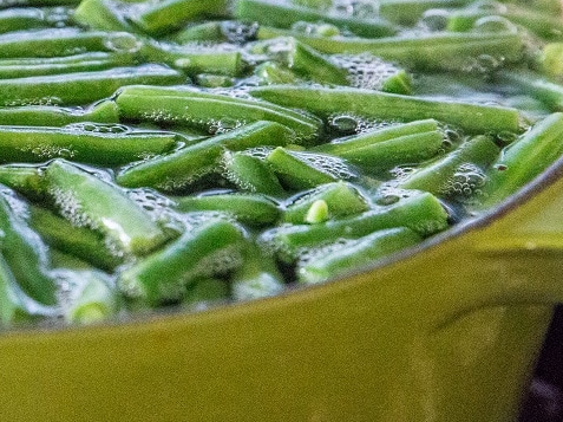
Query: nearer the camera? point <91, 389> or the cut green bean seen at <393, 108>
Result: Point <91, 389>
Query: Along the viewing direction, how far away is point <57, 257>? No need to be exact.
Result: About 38 cm
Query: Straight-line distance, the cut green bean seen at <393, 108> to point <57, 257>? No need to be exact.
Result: About 8 cm
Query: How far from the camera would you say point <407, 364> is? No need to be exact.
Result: About 35 cm
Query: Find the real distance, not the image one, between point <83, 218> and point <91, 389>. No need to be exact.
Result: About 7 cm
